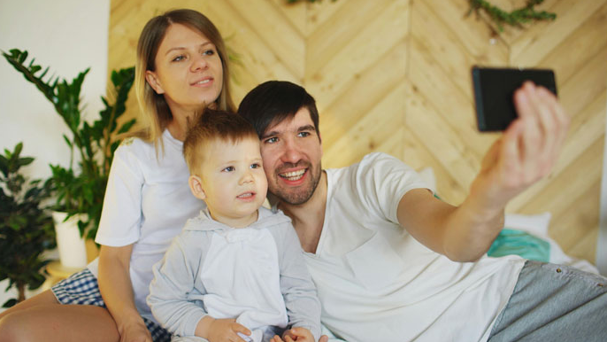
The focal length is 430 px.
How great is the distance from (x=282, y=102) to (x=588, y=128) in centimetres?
242

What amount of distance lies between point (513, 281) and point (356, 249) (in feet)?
1.47

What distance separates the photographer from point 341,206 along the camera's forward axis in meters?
1.34

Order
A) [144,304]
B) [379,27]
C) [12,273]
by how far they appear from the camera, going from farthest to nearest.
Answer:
[379,27]
[12,273]
[144,304]

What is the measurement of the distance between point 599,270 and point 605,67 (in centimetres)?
135

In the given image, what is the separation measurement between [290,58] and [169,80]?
1.22 metres

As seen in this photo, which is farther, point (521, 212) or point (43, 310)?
point (521, 212)

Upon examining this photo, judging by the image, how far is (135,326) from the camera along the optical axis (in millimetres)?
1216

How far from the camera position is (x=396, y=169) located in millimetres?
1220

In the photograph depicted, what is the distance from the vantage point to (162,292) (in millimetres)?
1103

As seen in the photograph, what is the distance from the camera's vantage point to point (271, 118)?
130cm

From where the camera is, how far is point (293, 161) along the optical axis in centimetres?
128

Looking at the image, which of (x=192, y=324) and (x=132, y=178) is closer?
(x=192, y=324)

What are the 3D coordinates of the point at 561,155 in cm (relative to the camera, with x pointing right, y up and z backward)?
(170, 10, -282)

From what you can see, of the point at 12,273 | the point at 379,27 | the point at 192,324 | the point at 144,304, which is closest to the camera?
the point at 192,324

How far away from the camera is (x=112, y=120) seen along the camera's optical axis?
2.24 meters

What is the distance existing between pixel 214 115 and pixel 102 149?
1.36 metres

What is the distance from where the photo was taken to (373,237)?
49.3 inches

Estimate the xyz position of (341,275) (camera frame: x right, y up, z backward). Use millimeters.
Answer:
(110, -304, -1252)

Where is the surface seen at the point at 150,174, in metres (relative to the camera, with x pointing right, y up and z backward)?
(-0.52, -0.01, -1.46)

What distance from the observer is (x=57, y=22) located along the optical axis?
95.0 inches

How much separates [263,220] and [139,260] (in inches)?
21.3

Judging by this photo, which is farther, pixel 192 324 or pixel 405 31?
pixel 405 31
